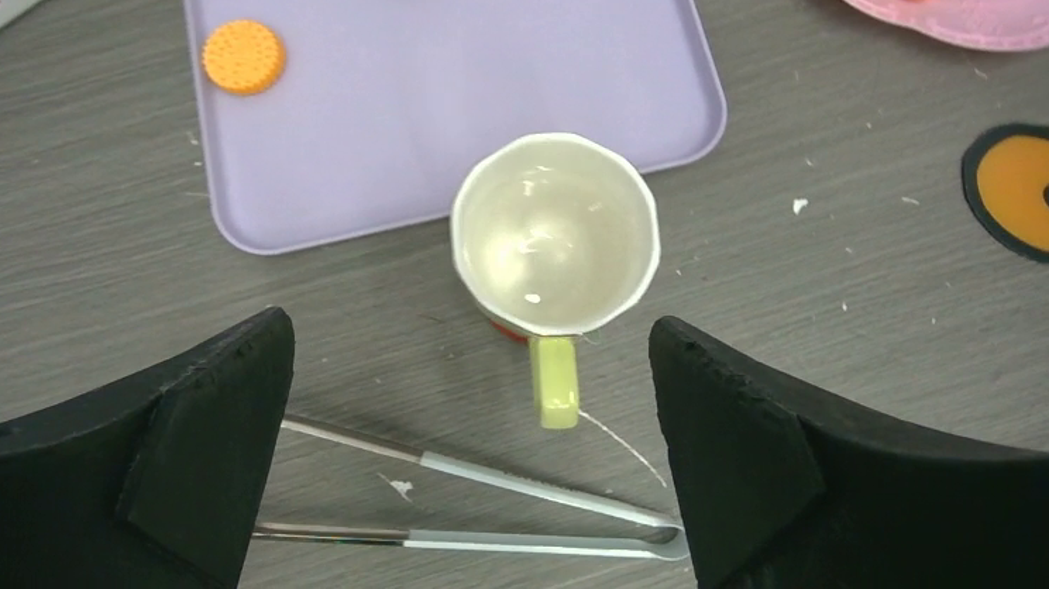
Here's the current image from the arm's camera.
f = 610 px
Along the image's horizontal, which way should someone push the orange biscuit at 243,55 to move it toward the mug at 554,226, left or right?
right
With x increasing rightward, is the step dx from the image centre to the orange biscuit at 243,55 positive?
no
